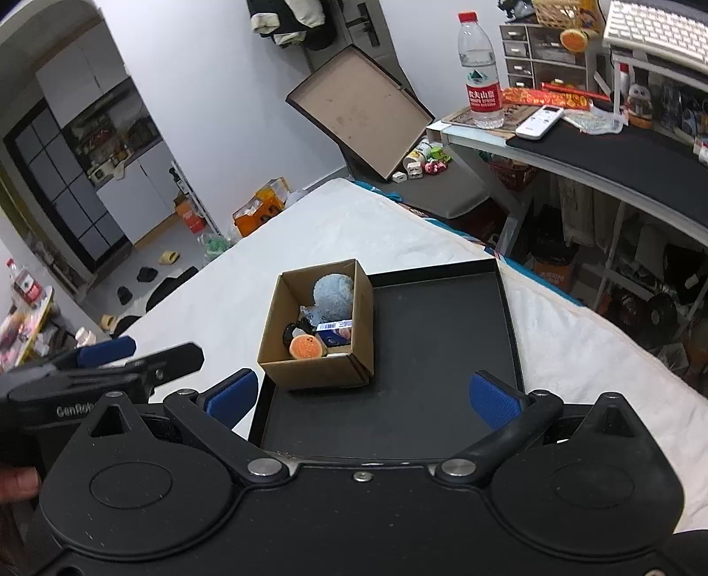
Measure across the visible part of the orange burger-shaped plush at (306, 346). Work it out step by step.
Physical size: about 6.0 cm
Opposite edges: (289, 347), (324, 345)
Apparent size = sqrt((324 - 289)^2 + (347 - 345)^2) = 35 px
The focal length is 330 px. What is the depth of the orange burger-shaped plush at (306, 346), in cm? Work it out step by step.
Distance = focal length * physical size / apparent size = 330 * 6.0 / 35 = 56.6 cm
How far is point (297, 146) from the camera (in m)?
1.787
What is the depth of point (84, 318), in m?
1.579
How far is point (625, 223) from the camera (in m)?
0.669
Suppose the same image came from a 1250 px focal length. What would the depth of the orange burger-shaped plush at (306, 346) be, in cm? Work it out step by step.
Distance = focal length * physical size / apparent size = 1250 * 6.0 / 35 = 214.3 cm
